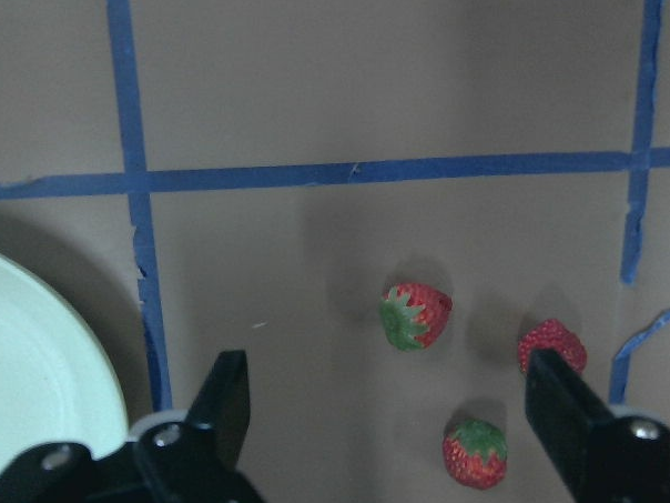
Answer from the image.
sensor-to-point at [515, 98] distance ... 23 cm
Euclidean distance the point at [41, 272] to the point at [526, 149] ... 23 cm
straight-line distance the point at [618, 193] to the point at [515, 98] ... 7 cm
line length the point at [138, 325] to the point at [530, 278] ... 19 cm
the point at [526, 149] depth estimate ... 24 cm
